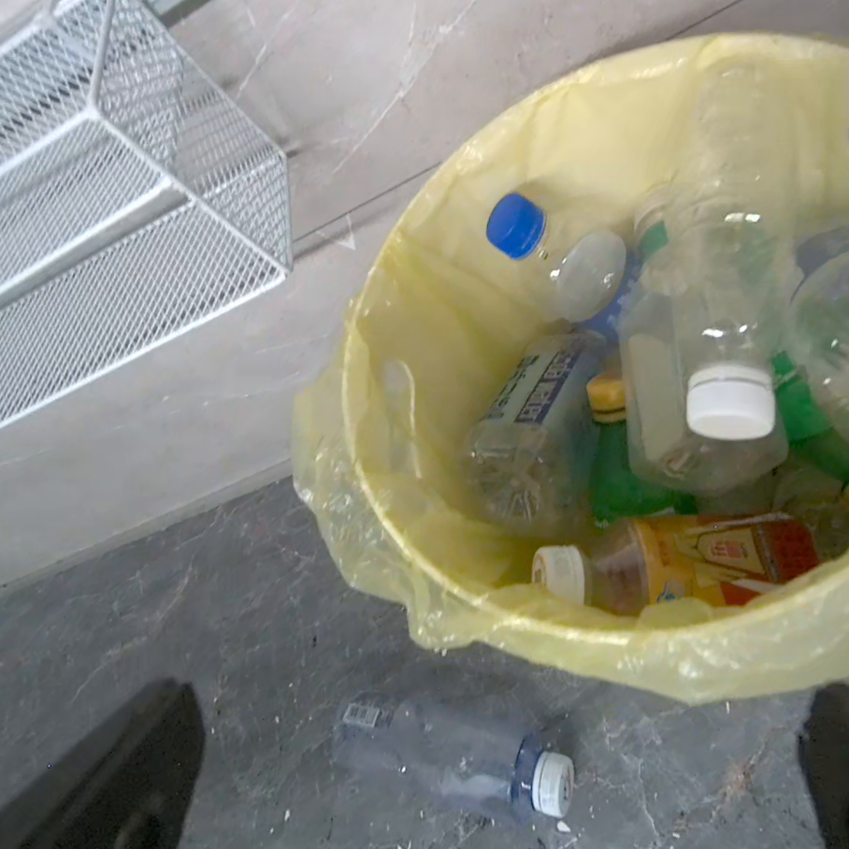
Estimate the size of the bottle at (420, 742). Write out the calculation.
Real size ≈ 17.9 cm
Edges: (337, 715), (571, 792)
Size in pixels = √((571 - 337)² + (792 - 715)²) = 246 px
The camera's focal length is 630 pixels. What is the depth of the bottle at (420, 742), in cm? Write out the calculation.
Depth = focal length · real size / size in pixels = 630 · 17.9 / 246 = 45.8 cm
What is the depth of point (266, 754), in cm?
54.0
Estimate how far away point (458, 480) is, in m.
0.317
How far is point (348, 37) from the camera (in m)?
0.391
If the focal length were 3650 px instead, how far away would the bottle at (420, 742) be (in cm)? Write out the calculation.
Depth = focal length · real size / size in pixels = 3650 · 17.9 / 246 = 265.6 cm
